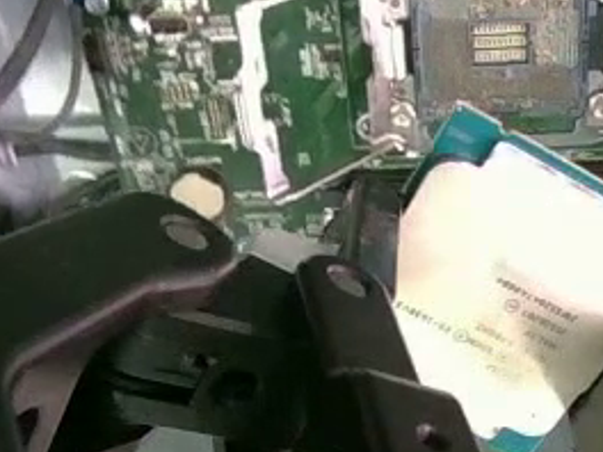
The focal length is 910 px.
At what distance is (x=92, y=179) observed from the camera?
376 millimetres

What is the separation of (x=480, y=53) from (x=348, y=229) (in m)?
0.193

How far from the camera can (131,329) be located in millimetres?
100

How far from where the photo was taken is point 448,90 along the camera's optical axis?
0.318 metres

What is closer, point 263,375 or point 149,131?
point 263,375

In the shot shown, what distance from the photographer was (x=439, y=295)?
5.66 inches

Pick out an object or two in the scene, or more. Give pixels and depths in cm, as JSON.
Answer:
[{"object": "cpu cover", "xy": [302, 90], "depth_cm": 33.0}]

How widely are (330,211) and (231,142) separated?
0.044 metres

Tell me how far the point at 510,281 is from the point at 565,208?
14mm

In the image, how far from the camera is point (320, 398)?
93mm

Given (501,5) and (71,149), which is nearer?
(501,5)

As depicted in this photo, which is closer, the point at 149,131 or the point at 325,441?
the point at 325,441

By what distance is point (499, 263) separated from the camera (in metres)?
0.140

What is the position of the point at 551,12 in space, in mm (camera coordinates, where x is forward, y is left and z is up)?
(301, -83, 70)

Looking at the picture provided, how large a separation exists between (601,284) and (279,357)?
0.199 ft

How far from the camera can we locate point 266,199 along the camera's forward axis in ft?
1.152

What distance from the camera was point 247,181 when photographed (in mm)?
349

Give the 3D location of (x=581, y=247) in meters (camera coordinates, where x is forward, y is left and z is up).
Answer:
(0.138, -0.044, -0.003)
